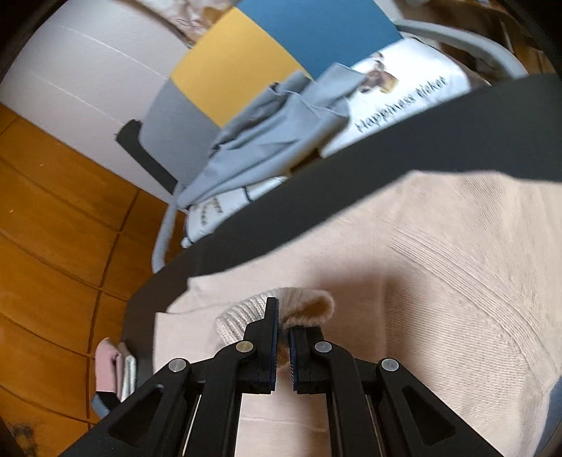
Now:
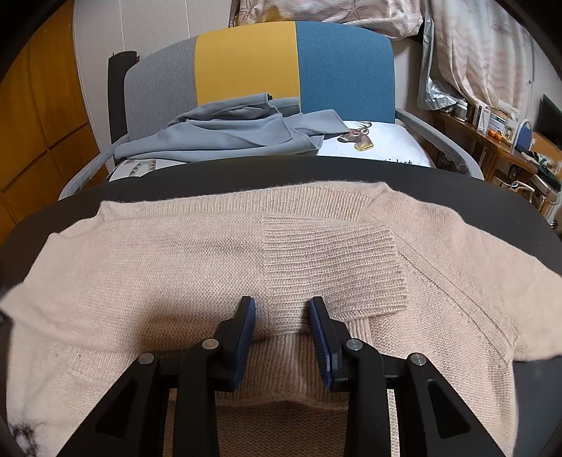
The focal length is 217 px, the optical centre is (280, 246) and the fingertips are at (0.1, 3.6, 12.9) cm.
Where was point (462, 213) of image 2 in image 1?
[512, 163]
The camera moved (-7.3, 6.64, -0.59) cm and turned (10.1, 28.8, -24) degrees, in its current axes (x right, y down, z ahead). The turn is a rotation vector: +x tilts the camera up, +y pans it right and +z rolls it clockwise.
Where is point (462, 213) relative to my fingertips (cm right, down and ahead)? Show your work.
Same point in image 1: (512, 163)
Lens distortion: too large to triangulate
Depth by eye ≈ 19.5 cm
Right of the camera ≈ 22.3 cm
Down from the camera ≈ -4.1 cm
From the fingertips = (right, down, depth) - fingertips = (22.3, -4.1, 19.5) - (0.1, 3.6, 12.9) = (22.2, -7.7, 6.6) cm
Between the fingers? no
